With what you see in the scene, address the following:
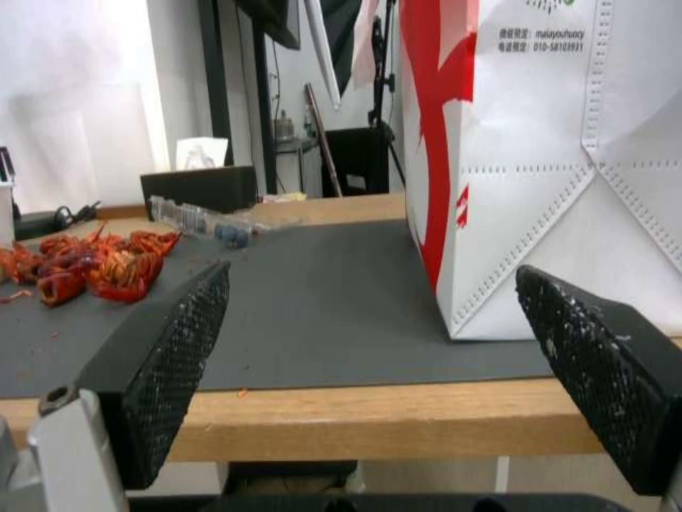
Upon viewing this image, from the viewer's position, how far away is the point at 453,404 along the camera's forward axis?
0.201m

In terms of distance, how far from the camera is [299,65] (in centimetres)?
265.5

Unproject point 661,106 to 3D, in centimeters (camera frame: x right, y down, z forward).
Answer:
(20.1, -7.0, 21.5)

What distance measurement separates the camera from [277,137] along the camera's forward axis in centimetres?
191.7

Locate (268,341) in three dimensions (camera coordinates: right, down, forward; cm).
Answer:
(-6.3, 5.4, 28.5)

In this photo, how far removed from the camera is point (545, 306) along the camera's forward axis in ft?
0.344

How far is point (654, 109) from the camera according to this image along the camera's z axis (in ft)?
0.708

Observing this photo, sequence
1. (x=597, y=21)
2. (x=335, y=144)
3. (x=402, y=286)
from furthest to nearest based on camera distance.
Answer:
1. (x=335, y=144)
2. (x=402, y=286)
3. (x=597, y=21)

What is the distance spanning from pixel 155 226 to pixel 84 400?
75.3cm

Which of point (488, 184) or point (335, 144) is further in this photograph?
point (335, 144)

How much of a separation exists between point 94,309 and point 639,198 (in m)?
0.495

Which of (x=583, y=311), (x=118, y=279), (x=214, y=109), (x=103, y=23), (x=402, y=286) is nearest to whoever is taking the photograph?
(x=583, y=311)

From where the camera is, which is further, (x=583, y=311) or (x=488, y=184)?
(x=488, y=184)

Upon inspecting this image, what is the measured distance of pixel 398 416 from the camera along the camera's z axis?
0.197 metres

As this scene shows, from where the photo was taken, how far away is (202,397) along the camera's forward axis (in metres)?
0.231

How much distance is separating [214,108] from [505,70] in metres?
0.909

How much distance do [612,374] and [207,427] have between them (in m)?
0.202

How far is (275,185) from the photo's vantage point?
4.967 feet

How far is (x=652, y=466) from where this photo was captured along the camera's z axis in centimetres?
7.1

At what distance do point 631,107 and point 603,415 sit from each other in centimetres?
20.6

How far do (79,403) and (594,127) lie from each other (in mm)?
277

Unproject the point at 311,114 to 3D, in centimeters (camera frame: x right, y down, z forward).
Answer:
(-25.3, -83.2, 271.9)
